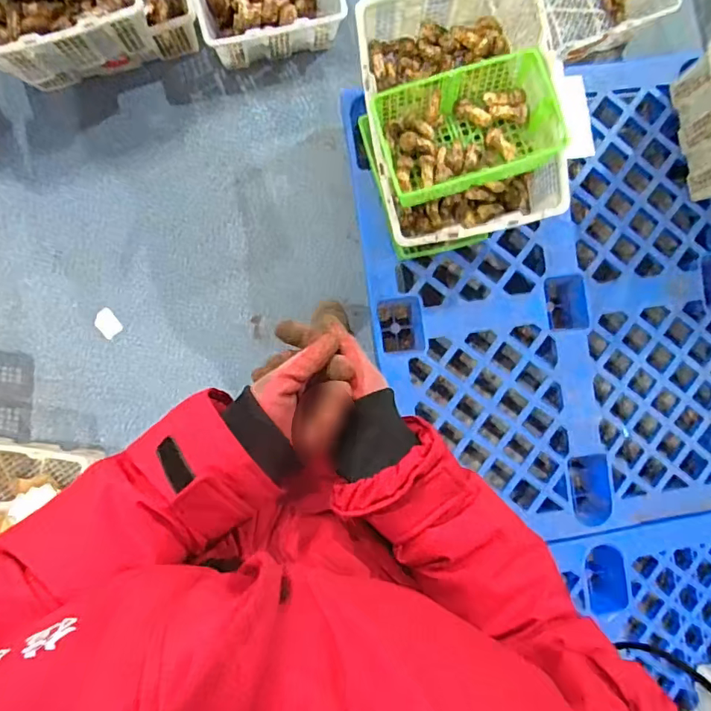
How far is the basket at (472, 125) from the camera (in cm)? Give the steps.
Opposite edges: (381, 152), (559, 100)
Real size: about 37.4 cm
Size in the image = sqrt((559 - 381)^2 + (152 - 100)^2) = 185 px
Focal length: about 500 px
Depth = focal length * real size / size in the image = 500 * 37.4 / 185 = 101.1 cm
